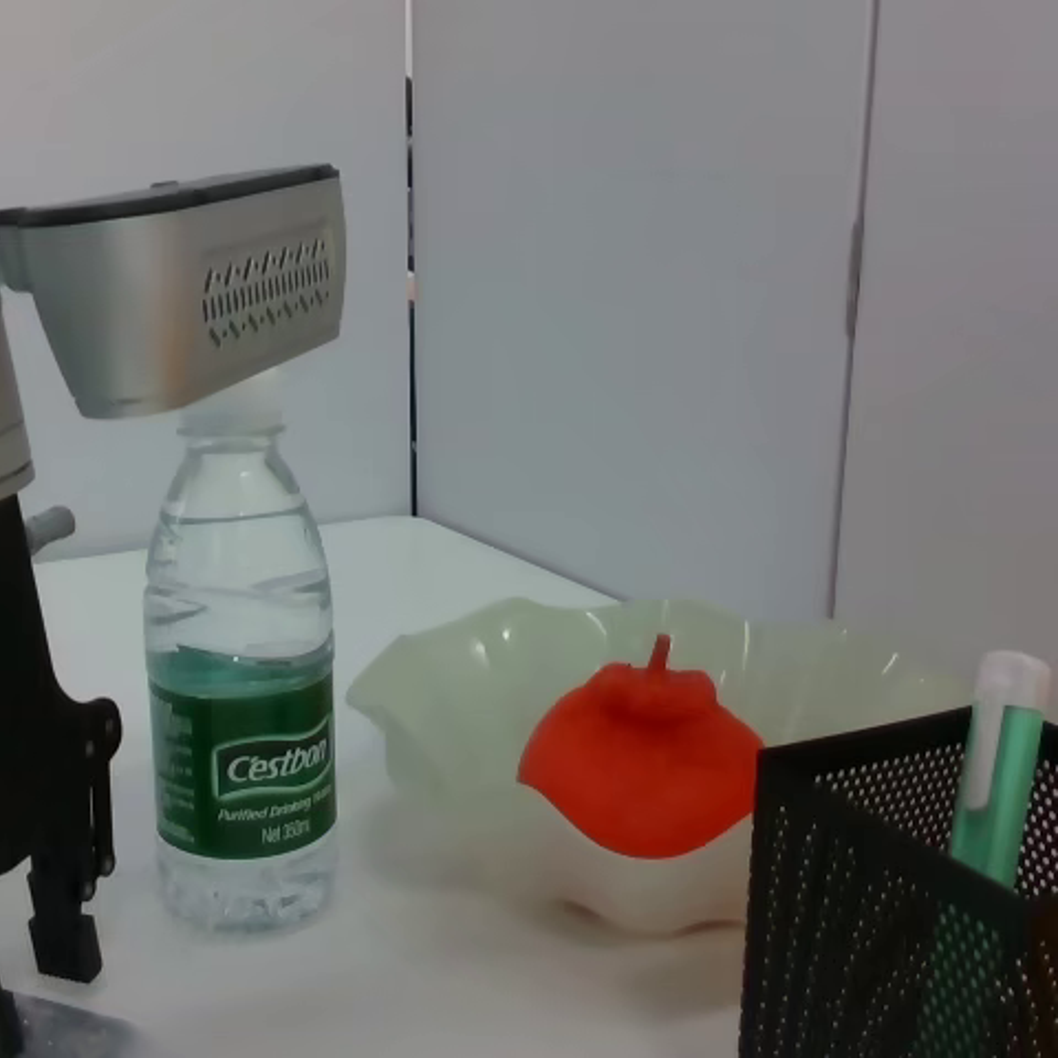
Which one is closer to the lens, the bottle or the fruit plate, in this image?
The bottle and the fruit plate differ in depth, and the closer of them is the bottle.

Compute the norm of the vector from the bottle @ (x=236, y=706) to the fruit plate @ (x=463, y=682). Report lengths in centimetres. A rough figure will do.
The actual distance between the bottle and the fruit plate is close to 15cm.

Measure the width of the bottle from the image. Report lengths in centimetres. A rough figure will do.
The width of the bottle is 6cm.

depth of the orange
Report lengths in centimetres. A rough figure will do.
Seen from the camera, the orange lies at a depth of 43cm.

What length does the bottle have? Report lengths in centimetres. A rough figure will do.
At its longest, the bottle measures roughly 16cm.

